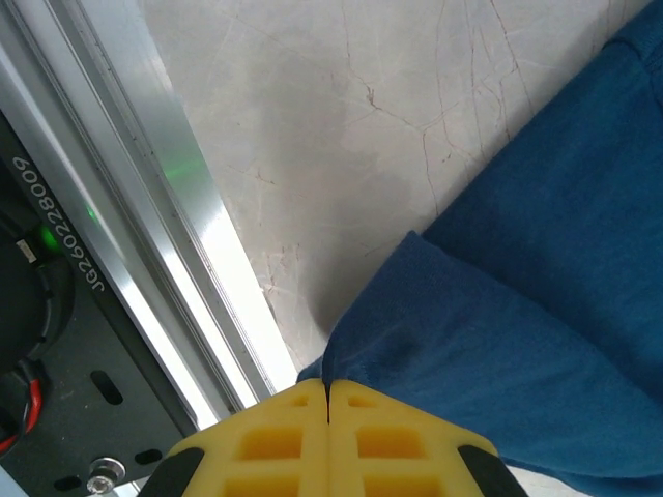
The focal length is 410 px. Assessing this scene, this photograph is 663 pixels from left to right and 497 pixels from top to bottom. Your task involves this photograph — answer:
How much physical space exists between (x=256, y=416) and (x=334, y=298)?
7.7cm

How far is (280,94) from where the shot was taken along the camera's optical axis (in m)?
0.122

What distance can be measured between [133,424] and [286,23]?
15.2cm

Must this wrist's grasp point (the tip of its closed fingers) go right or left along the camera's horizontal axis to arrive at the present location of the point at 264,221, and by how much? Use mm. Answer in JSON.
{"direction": "left", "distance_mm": 21}

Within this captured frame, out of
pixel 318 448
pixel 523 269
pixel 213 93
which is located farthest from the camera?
pixel 523 269

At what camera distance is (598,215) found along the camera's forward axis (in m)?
0.136

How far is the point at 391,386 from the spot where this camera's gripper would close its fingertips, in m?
0.056

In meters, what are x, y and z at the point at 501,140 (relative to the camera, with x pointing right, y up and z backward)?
(0.057, 0.035, -0.131)

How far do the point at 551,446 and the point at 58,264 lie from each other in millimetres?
192

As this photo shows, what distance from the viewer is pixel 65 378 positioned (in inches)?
5.76

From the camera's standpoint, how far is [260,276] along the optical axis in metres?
0.143

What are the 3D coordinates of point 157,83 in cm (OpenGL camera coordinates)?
(-5.5, 5.5, -13.2)

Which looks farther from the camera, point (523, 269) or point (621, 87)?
point (523, 269)

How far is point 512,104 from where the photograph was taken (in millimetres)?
127

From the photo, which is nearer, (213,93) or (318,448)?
(318,448)

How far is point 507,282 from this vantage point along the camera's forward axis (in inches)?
5.66

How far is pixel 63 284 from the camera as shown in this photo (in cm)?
12.5

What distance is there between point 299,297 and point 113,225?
0.225 feet

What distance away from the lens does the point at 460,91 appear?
12.5cm

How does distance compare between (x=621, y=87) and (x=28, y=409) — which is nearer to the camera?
(x=621, y=87)

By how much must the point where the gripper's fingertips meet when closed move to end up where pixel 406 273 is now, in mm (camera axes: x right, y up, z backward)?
(27, 27, -45)

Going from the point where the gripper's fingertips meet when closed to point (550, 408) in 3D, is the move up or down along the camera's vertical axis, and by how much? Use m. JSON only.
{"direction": "down", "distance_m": 0.025}

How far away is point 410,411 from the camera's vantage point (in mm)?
74

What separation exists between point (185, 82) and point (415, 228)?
0.282 feet

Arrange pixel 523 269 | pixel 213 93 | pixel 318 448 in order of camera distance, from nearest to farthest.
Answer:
pixel 318 448, pixel 213 93, pixel 523 269

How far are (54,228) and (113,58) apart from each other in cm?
5.8

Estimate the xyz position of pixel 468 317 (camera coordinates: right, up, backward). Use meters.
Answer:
(0.048, -0.023, -0.137)
